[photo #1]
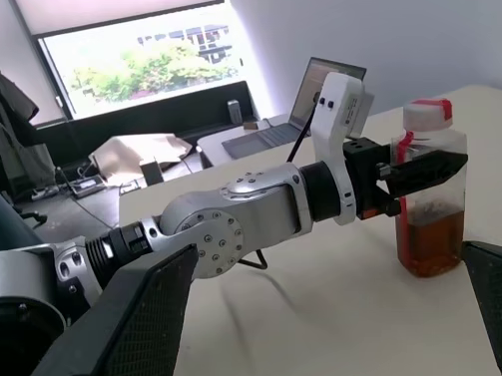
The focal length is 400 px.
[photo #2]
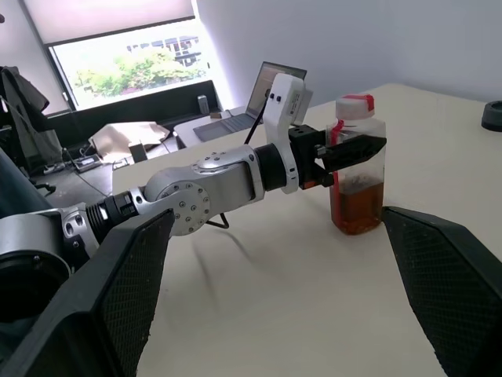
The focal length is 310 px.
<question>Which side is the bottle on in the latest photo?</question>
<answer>right</answer>
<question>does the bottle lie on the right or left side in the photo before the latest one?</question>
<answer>right</answer>
